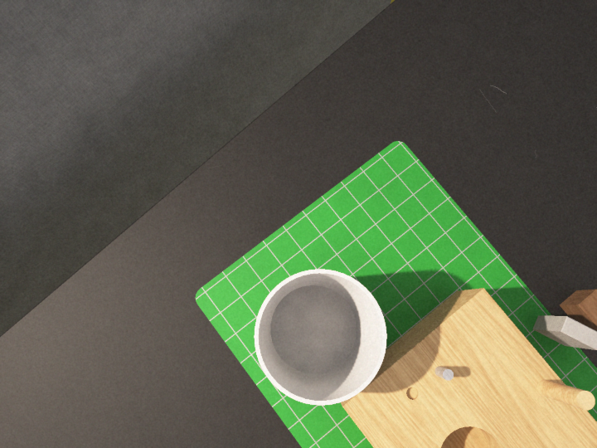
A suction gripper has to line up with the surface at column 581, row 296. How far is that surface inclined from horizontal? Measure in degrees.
Approximately 89°
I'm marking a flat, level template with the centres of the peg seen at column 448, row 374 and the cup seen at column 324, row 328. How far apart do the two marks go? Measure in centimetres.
Approximately 11 cm
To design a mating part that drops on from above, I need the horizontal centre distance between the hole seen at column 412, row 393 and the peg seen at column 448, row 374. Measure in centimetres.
Approximately 3 cm
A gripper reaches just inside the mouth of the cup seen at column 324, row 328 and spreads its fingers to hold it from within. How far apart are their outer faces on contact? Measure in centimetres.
Approximately 9 cm
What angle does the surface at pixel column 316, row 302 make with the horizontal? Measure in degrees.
Approximately 0°
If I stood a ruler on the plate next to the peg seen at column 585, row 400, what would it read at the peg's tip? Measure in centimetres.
Approximately 6 cm
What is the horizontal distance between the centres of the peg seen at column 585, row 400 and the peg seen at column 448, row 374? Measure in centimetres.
Approximately 9 cm
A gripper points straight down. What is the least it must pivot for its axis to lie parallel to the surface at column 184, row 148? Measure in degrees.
Approximately 0°
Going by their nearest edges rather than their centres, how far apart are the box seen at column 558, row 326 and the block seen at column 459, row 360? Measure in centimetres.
Approximately 3 cm
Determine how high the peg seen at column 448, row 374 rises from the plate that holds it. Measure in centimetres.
Approximately 2 cm
